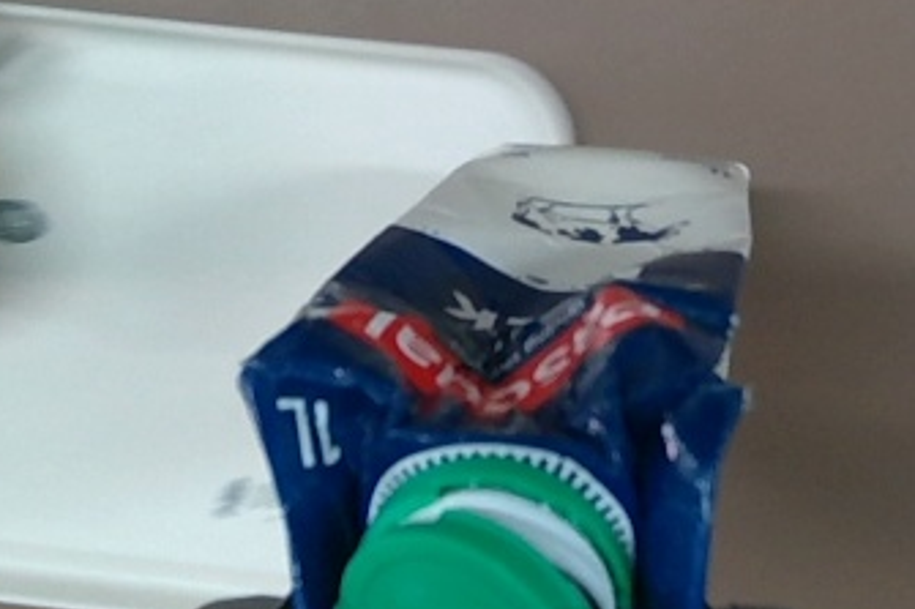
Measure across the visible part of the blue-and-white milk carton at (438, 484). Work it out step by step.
Physical span ~ 4.4 cm
Endpoints: (274, 484), (716, 484)
Span in pixels = 716 - 274 = 442 px
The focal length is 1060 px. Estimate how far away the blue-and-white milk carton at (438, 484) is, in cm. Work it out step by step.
Distance from the camera = focal length * physical span / span in pixels = 1060 * 4.4 / 442 = 10.6 cm
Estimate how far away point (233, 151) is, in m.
0.380
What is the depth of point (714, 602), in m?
0.395
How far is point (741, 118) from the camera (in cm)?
37.6
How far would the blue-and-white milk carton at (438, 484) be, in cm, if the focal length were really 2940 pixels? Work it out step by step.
Distance from the camera = focal length * physical span / span in pixels = 2940 * 4.4 / 442 = 29.3 cm
